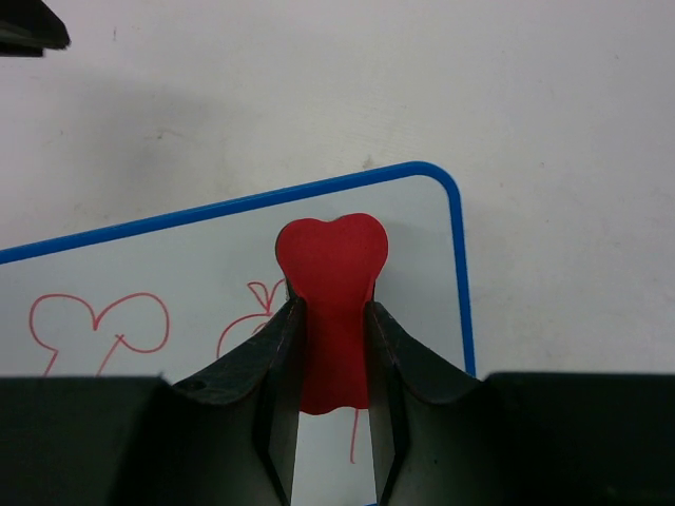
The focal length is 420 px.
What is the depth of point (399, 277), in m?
0.319
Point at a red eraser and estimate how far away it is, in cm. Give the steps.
Location: (331, 260)
Opposite edges: (328, 222), (352, 406)
Apparent span = sqrt((352 - 328)^2 + (406 - 222)^2) = 186 px
Physical span ≈ 6.5 cm
Distance from the camera = focal length * physical span / apparent span = 420 * 6.5 / 186 = 14.7 cm
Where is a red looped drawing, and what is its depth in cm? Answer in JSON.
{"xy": [120, 339], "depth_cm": 20.4}
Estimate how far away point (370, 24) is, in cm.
39.0
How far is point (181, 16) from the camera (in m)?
0.410
